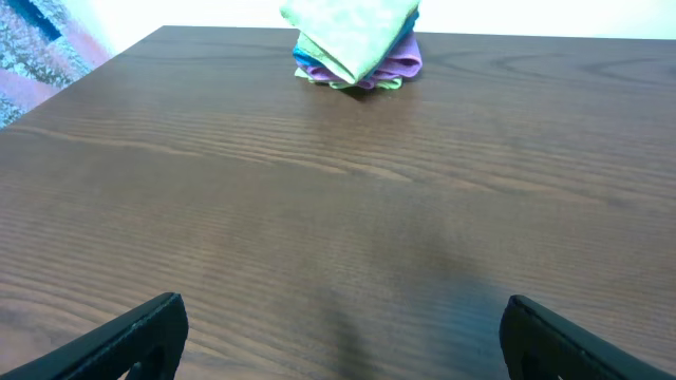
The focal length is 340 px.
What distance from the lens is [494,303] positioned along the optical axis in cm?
23.2

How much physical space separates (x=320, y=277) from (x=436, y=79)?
12.32 inches

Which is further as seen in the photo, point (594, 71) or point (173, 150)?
point (594, 71)

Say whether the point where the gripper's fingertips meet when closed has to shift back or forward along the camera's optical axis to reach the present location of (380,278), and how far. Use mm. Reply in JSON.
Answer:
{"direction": "forward", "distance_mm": 156}

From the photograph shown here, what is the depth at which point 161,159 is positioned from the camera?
366mm

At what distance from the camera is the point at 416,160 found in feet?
1.103

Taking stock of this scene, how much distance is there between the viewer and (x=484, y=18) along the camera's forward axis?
1.725 feet

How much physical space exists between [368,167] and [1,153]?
16.70 inches

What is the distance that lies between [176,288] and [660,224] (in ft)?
1.239

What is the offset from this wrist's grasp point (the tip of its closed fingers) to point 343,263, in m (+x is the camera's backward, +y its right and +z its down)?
(-0.166, 0.004, 0.021)

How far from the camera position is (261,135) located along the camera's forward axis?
1.259 feet

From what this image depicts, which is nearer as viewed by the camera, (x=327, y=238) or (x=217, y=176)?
(x=327, y=238)

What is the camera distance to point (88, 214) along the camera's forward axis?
316 millimetres

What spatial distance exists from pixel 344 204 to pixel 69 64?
779 millimetres

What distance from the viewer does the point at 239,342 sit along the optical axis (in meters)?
0.226

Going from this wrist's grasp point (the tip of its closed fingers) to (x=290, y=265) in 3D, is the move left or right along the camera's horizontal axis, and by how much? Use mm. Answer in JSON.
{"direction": "left", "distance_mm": 37}

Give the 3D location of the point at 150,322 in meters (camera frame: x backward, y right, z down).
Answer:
(-0.079, -0.044, 0.031)

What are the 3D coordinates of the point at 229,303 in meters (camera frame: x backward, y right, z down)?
(-0.245, -0.079, 0.081)

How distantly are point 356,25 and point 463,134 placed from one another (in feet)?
0.537

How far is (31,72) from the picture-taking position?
682 mm

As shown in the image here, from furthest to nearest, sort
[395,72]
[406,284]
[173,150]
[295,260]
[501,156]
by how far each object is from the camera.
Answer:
[395,72] → [173,150] → [501,156] → [295,260] → [406,284]

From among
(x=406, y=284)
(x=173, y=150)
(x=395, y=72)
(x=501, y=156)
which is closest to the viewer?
(x=406, y=284)

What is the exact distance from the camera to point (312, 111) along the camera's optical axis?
1.343 ft

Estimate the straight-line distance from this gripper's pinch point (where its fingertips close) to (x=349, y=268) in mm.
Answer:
165

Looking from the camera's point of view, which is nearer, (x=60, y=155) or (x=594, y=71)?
(x=60, y=155)

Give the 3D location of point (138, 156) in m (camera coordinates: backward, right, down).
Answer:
(-0.373, -0.221, -0.037)

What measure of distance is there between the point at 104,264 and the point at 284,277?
0.498 ft
